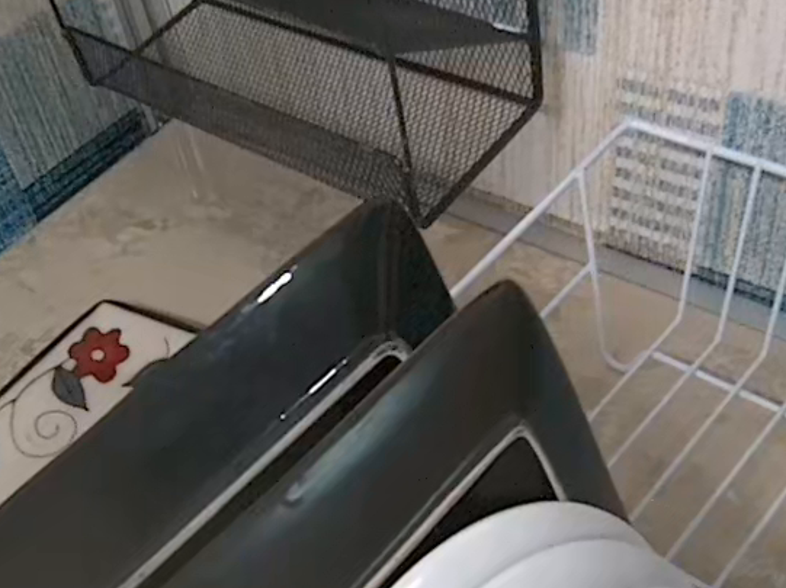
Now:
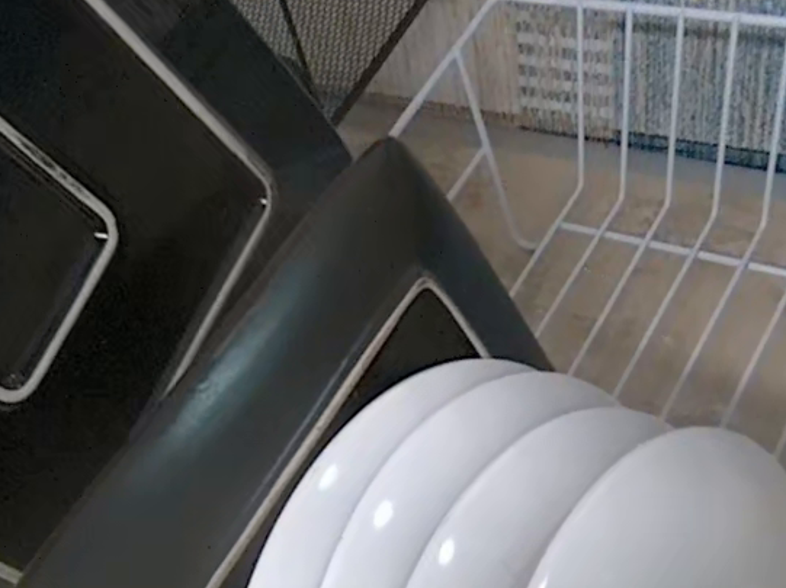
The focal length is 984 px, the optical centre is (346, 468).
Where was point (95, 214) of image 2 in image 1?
moved
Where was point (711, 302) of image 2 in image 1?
out of view
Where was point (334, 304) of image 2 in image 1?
[432, 455]
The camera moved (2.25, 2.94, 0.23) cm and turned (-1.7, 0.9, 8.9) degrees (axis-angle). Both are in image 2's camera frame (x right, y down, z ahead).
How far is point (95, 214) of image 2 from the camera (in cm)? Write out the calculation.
Same point in image 1: it moved, so can't triangulate
Depth by eye ≈ 28.2 cm
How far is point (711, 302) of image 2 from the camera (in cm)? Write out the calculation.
Same point in image 1: out of view, so can't triangulate
Depth by eye ≈ 51.3 cm
